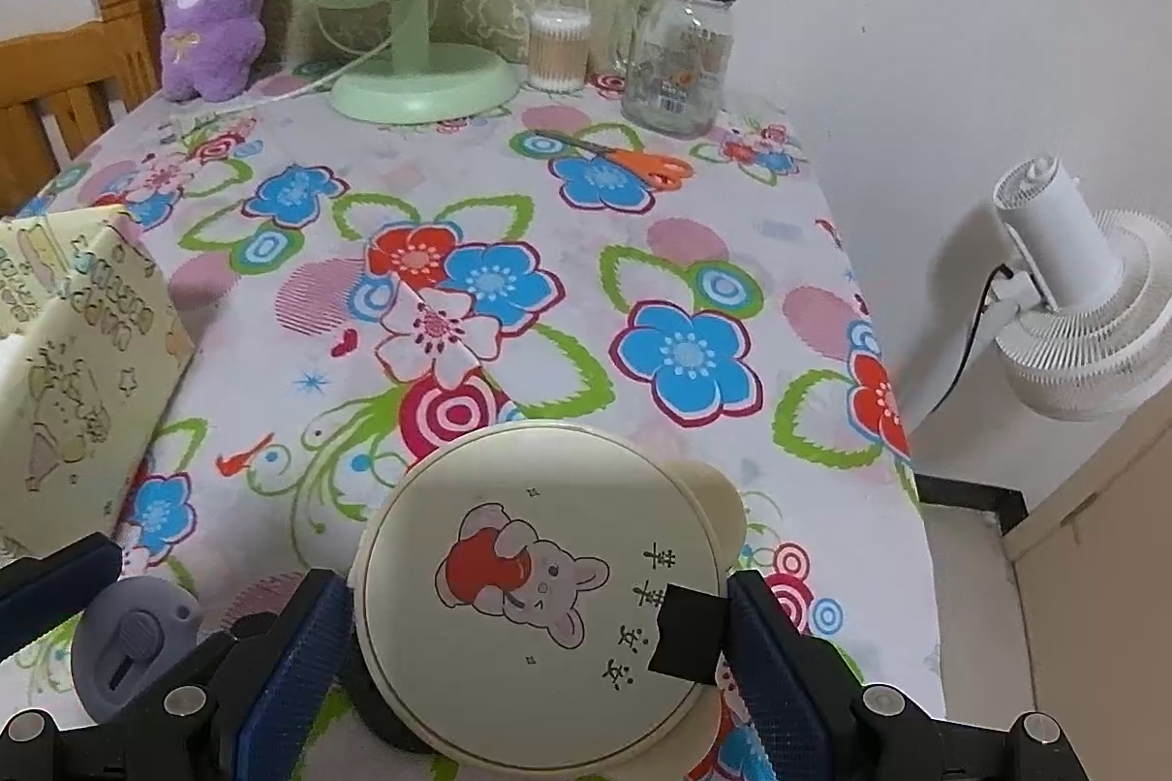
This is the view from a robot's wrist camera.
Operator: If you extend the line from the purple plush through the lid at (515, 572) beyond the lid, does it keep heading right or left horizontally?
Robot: right
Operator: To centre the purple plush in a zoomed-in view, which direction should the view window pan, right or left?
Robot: left
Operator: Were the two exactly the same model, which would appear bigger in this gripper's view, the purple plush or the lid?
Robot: the lid
